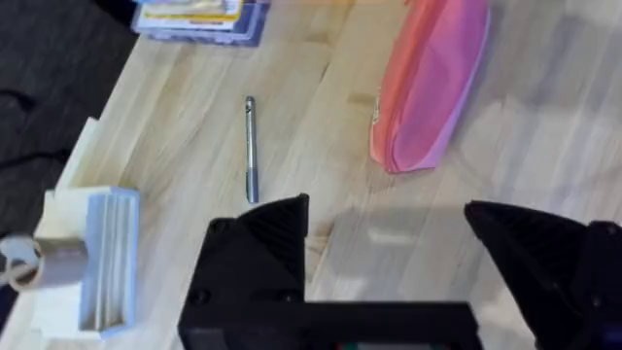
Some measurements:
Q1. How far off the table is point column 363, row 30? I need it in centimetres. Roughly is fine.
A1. 0 centimeters.

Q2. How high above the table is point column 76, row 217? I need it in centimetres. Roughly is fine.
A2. 5 centimeters.

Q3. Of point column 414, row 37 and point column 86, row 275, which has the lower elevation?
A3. Point column 86, row 275.

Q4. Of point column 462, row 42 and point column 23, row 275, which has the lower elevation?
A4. Point column 462, row 42.

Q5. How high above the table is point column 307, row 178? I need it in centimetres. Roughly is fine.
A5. 0 centimeters.

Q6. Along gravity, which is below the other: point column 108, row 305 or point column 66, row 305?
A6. Point column 108, row 305.

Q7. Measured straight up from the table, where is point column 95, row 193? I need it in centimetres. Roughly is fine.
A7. 5 centimeters.

